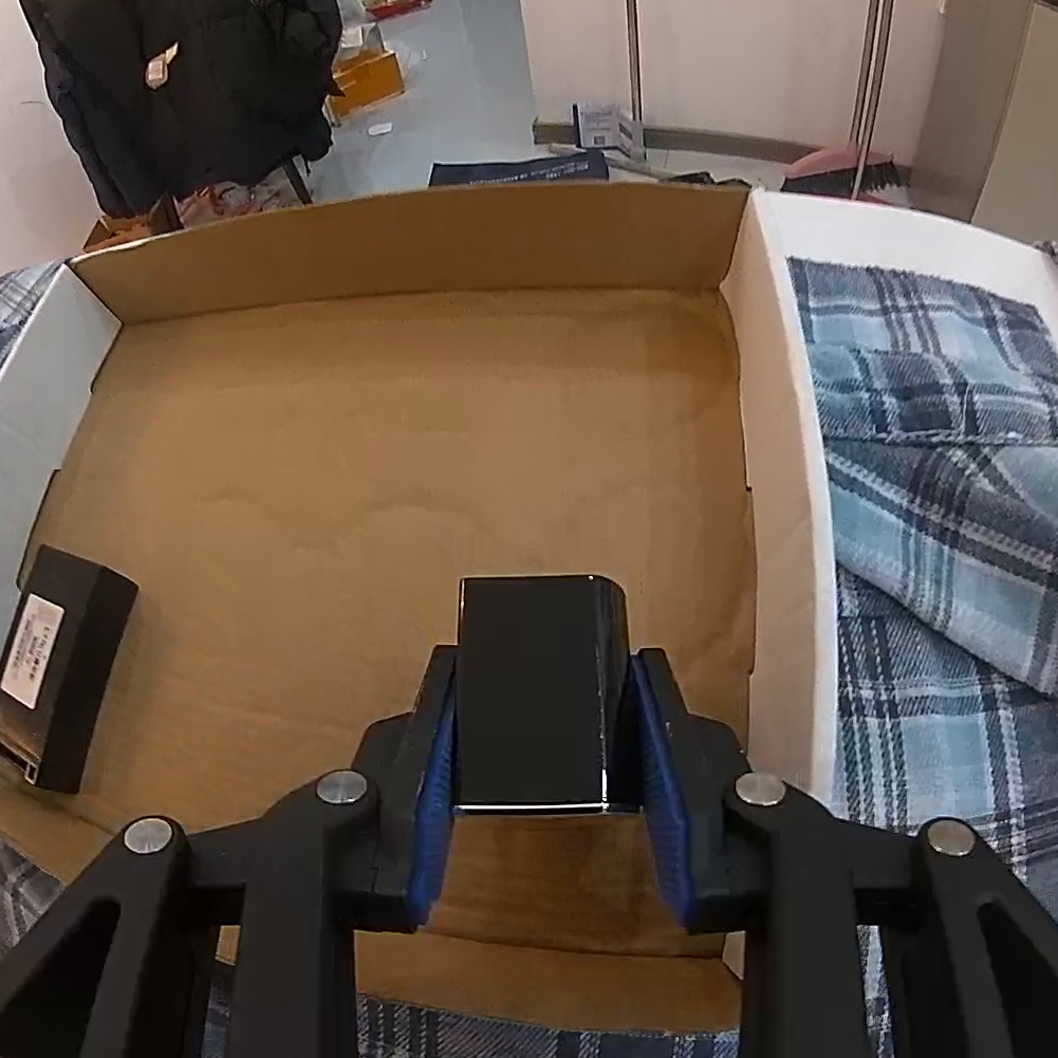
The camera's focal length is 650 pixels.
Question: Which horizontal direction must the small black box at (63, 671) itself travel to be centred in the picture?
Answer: right

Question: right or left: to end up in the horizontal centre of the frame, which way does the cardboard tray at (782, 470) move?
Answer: left

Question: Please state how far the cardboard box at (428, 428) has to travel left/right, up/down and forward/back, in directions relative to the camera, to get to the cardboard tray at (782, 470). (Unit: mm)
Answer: 80 mm right, 13 mm down, 48 mm back

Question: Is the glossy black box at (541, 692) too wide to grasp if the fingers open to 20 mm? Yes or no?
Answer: yes

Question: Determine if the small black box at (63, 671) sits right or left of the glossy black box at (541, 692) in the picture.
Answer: left

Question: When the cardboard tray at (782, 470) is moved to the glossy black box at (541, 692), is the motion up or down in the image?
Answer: down

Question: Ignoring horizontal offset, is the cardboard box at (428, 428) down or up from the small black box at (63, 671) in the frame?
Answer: up

